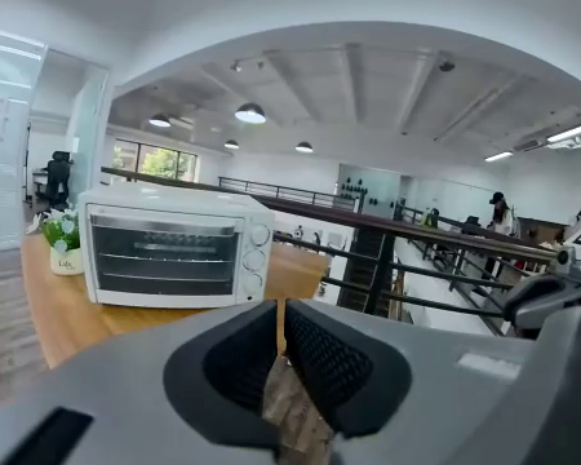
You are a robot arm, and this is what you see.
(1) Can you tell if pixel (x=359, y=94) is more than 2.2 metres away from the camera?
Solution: Yes.
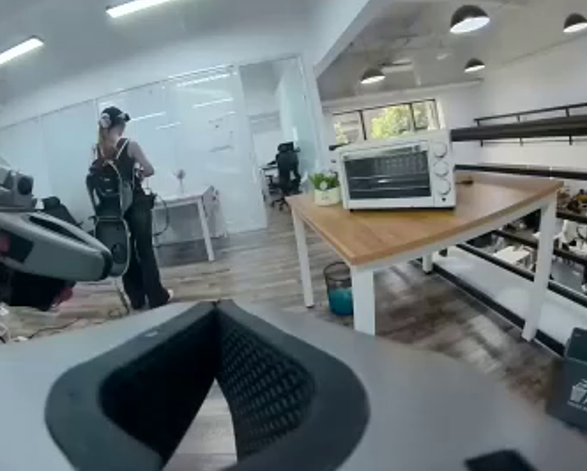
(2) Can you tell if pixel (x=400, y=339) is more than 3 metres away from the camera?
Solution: No.
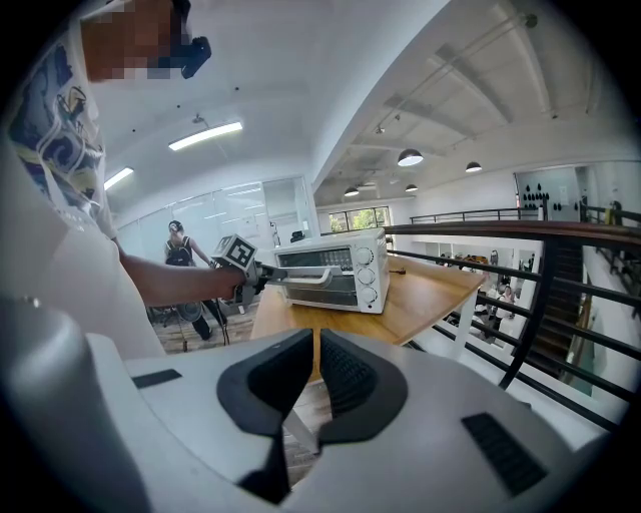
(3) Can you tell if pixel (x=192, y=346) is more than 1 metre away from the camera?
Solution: Yes.
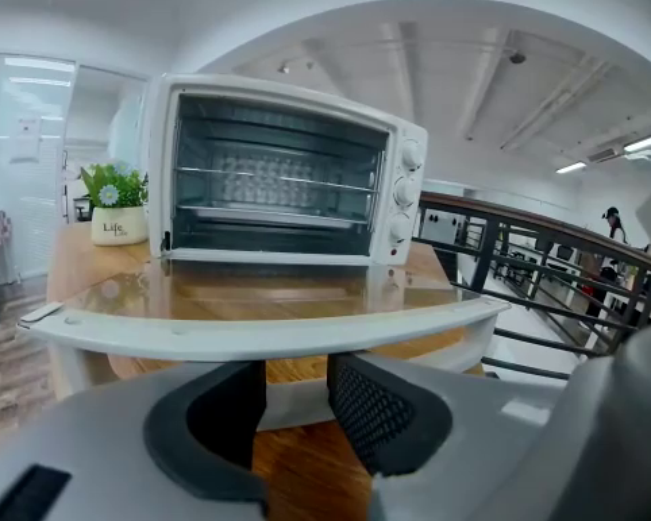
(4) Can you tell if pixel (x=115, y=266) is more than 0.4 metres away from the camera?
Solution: No.
